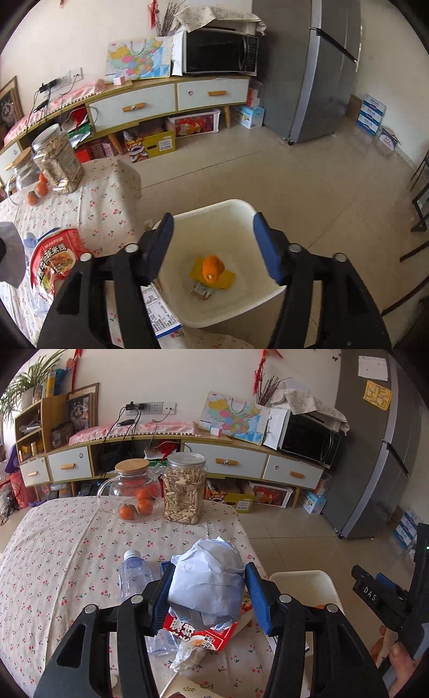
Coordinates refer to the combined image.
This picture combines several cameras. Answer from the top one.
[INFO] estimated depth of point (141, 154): 0.852 m
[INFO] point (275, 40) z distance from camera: 0.770 m
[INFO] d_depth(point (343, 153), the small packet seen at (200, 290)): 0.652 m
